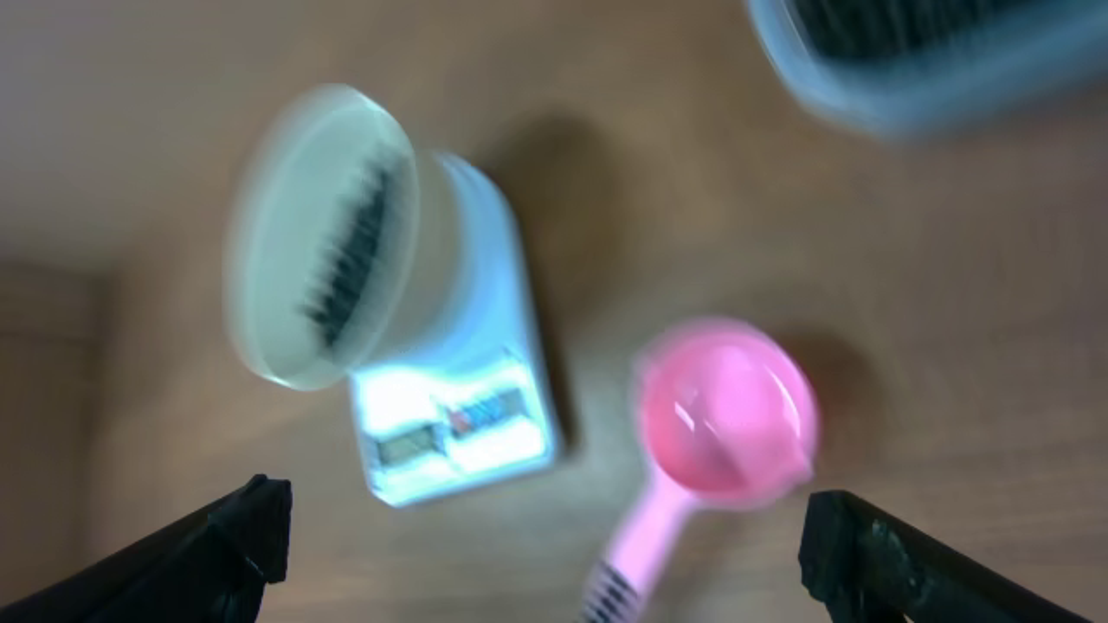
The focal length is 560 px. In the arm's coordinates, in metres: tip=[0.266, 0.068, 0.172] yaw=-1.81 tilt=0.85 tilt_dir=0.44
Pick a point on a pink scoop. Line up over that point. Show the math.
Pink scoop: pixel (729, 421)
Spot straight below the gripper: (784, 462)
Offset right in the image ≈ -0.022 m
Offset up in the image ≈ 0.016 m
Image right, in the arm's axes = (cos(yaw), sin(yaw)) = (cos(-1.81), sin(-1.81)) = (-0.237, -0.972)
Image up, in the arm's axes = (-sin(yaw), cos(yaw)) = (0.972, -0.237)
Move = offset right × image right + offset up × image up = -0.022 × (-0.237, -0.972) + 0.016 × (0.972, -0.237) = (0.021, 0.018) m
Target = tip + move = (0.266, 0.068) + (0.021, 0.018) = (0.287, 0.086) m
Length of the move = √(0.021² + 0.018²) = 0.028 m
Already lined up (within 0.02 m)? 0.028 ≥ 0.02, so no
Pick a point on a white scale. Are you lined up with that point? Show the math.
White scale: pixel (456, 424)
Spot straight below the gripper: (784, 462)
Offset right in the image ≈ -0.192 m
Offset up in the image ≈ 0.014 m
Image right, in the arm's axes = (cos(yaw), sin(yaw)) = (cos(-1.81), sin(-1.81)) = (-0.237, -0.972)
Image up, in the arm's axes = (-sin(yaw), cos(yaw)) = (0.972, -0.237)
Move = offset right × image right + offset up × image up = -0.192 × (-0.237, -0.972) + 0.014 × (0.972, -0.237) = (0.059, 0.183) m
Target = tip + move = (0.266, 0.068) + (0.059, 0.183) = (0.325, 0.251) m
Length of the move = √(0.059² + 0.183²) = 0.192 m
Lined up (within 0.02 m)? 0.192 ≥ 0.02, so no
